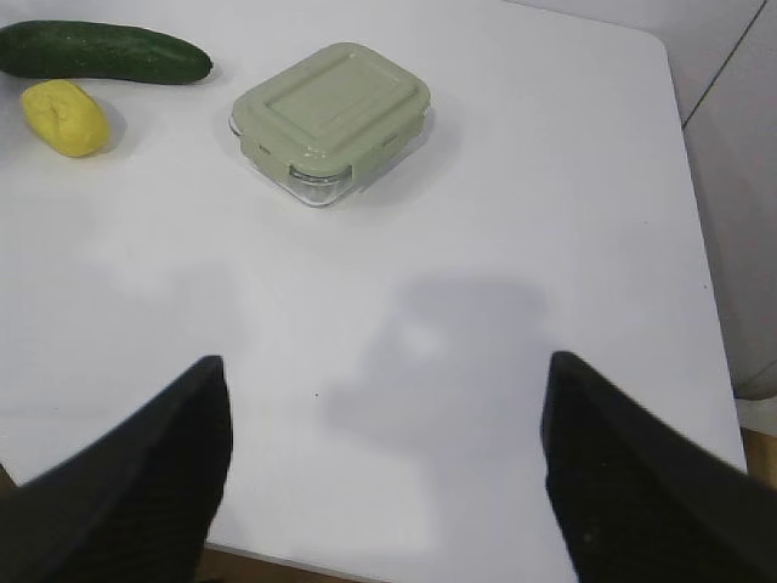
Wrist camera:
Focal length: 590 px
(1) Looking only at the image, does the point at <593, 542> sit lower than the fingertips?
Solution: yep
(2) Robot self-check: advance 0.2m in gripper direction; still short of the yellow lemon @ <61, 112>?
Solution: yep
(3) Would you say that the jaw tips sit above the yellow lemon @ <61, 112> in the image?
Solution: nope
